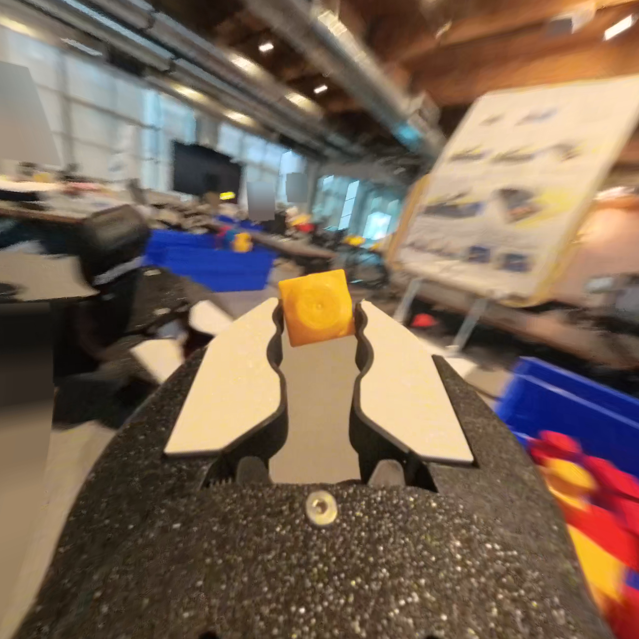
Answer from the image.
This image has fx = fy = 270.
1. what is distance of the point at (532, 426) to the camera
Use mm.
The depth is 358 mm.
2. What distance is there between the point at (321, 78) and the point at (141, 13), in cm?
Somewhere around 246.2 cm.
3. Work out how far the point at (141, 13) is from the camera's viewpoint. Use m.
I'd say 3.313 m.
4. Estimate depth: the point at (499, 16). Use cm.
The point at (499, 16) sits about 260.1 cm away.
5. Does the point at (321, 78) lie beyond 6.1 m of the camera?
no
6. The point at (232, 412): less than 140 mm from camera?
yes
